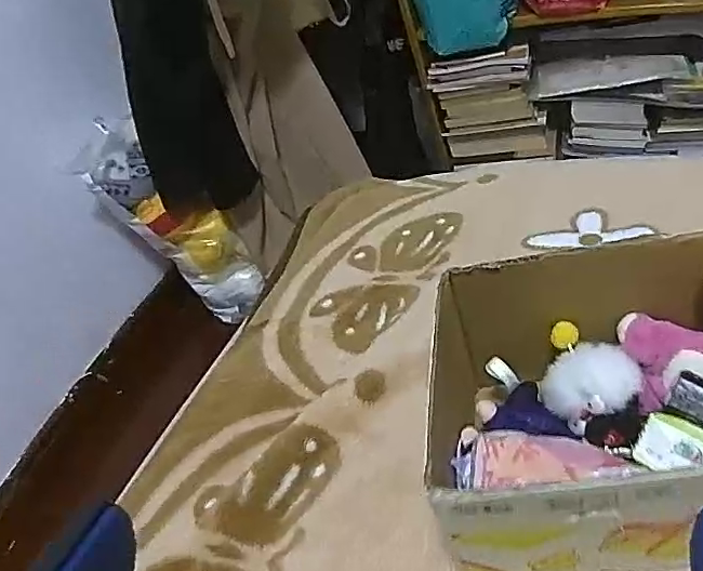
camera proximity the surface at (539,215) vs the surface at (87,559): the surface at (87,559)
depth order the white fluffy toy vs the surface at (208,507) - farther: the surface at (208,507)
